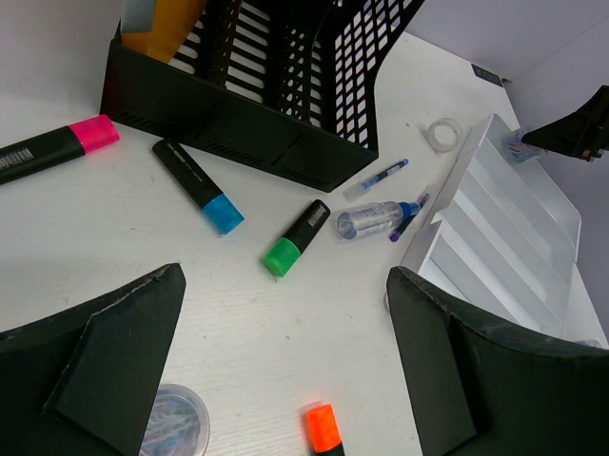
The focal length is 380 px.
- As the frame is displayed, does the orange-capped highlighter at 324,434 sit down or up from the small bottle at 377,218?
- down
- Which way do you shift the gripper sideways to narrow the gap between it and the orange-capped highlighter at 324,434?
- right
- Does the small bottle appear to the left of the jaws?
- nope
